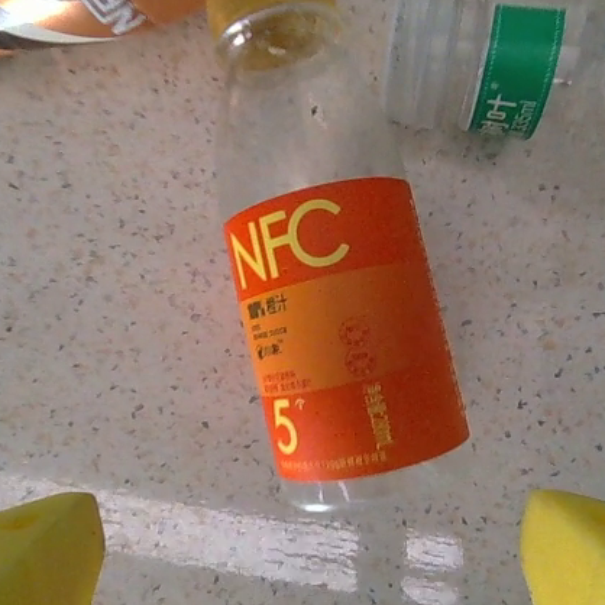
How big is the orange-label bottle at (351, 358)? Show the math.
Real size ~ 7.4 cm
Opposite edges: (310, 189), (379, 471)
Size in pixels = sqrt((379 - 310)**2 + (471 - 189)**2) = 290 px
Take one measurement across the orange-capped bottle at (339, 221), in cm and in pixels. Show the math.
Real size ~ 5.2 cm
Opposite edges: (229, 248), (412, 204)
Size in pixels = sqrt((412 - 229)**2 + (248 - 204)**2) = 188 px
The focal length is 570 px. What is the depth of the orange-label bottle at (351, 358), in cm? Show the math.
Depth = focal length * real size / size in pixels = 570 * 7.4 / 290 = 14.5 cm
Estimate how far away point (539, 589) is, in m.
0.088
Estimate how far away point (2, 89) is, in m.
0.213
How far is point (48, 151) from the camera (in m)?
0.212
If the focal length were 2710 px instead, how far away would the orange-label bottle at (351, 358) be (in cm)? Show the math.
Depth = focal length * real size / size in pixels = 2710 * 7.4 / 290 = 69.2 cm
